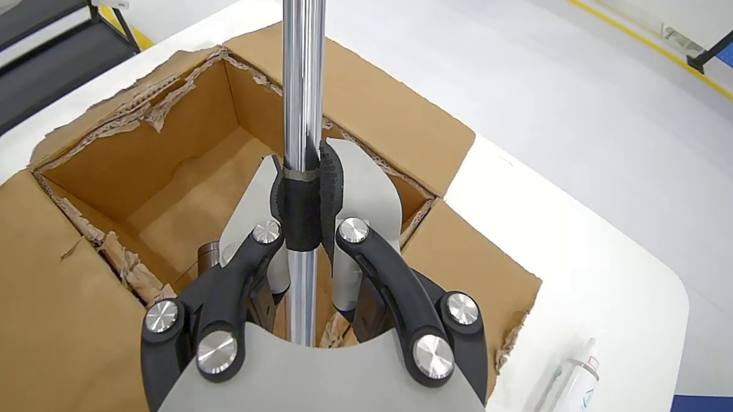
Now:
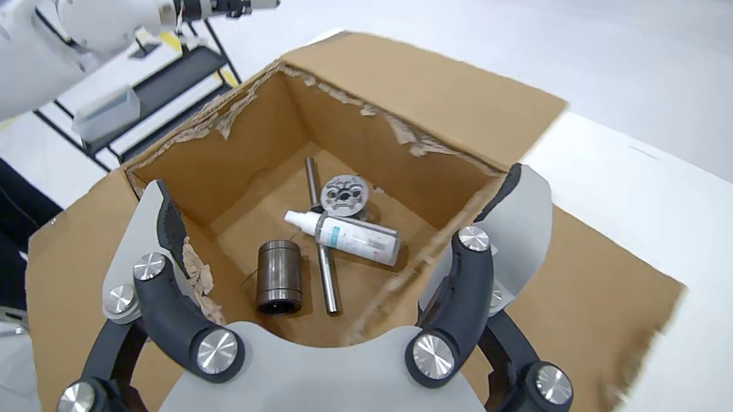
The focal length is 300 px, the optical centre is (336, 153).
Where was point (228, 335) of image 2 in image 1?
on the gripper
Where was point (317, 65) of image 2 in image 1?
[268, 63]
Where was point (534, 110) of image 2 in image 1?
[455, 139]
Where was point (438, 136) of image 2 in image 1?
[387, 159]
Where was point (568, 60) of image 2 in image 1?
[451, 53]
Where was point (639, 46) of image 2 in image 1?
[504, 50]
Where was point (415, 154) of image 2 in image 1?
hidden
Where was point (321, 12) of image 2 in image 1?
out of view
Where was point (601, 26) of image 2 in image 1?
[479, 26]
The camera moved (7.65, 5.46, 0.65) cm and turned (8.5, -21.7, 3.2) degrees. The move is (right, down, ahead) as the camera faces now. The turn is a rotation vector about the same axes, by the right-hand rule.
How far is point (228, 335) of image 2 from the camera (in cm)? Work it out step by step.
Same point in image 1: it moves with the camera, so can't triangulate
Depth ≈ 6.0 cm
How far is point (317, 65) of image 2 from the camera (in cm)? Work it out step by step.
Same point in image 1: (268, 63)
Lens distortion: small
With the camera's turn undone = (268, 63) rotated by (-8.5, 21.7, -3.2) degrees = (380, 112)
Disparity in x = 380 - 317 = 63 px
Pixels from centre = 380 - 336 = 44 px
Depth = (focal length × move right - pixels from centre × move ahead) / disparity = (300 × 7.65 - 44 × 0.65) / 63 = (2295 - 28.6) / 63 = 2266.4 / 63 = 36.0 cm
